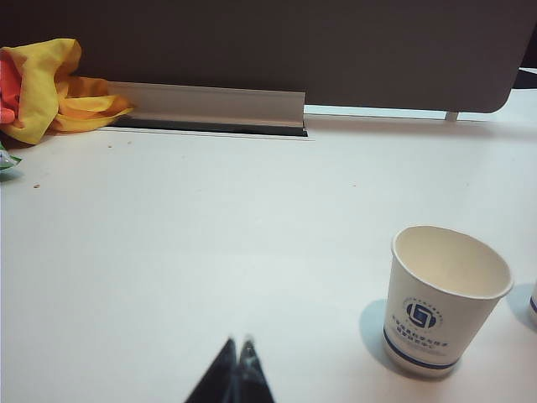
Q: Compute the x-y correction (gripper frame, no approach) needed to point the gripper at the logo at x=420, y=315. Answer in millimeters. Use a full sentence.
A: In gripper coordinates, pointing the fingers straight at the logo at x=420, y=315 calls for a shift of 98 millimeters right and 96 millimeters down.
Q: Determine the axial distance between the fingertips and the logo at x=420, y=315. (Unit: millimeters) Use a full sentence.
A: The forward distance from the fingertips along the approach axis to the logo at x=420, y=315 is 109 millimeters.
